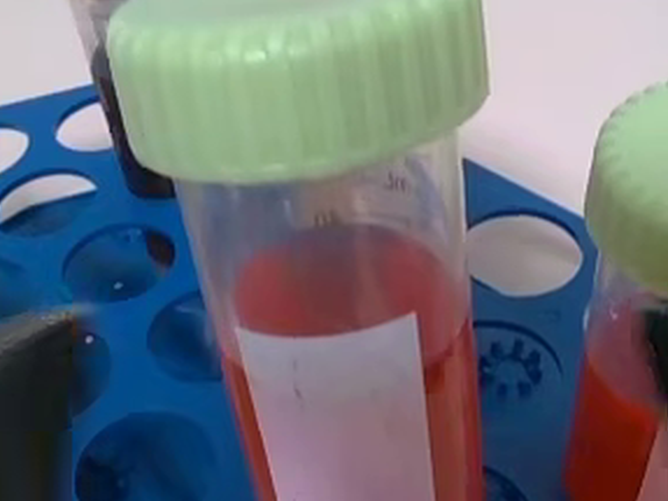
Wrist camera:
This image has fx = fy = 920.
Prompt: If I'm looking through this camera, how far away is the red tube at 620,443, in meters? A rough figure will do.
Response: 0.14 meters.

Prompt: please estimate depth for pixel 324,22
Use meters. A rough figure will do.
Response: 0.07 meters.

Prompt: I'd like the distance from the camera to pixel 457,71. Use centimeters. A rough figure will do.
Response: 8 centimeters.

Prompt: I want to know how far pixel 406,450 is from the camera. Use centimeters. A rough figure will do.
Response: 10 centimeters.

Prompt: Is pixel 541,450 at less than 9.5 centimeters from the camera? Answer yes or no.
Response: No.

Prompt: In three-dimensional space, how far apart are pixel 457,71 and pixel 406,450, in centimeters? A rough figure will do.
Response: 4 centimeters.

